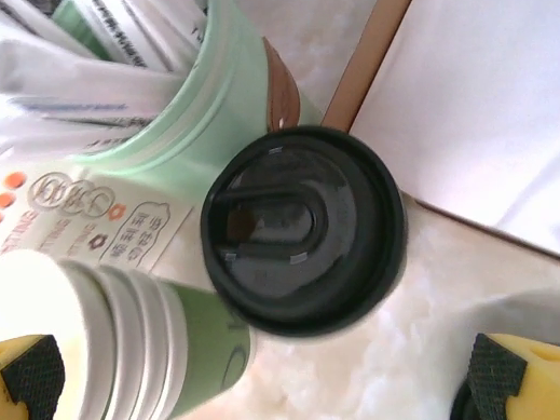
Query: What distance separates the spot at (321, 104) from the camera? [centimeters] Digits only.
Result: 30.9
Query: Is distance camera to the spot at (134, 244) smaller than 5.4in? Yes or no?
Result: No
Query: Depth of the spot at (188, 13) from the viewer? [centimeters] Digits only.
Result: 14.3
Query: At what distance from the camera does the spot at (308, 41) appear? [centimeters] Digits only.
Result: 32.6
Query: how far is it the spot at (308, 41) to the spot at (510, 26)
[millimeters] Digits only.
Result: 141
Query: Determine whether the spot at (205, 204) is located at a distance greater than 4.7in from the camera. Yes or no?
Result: Yes
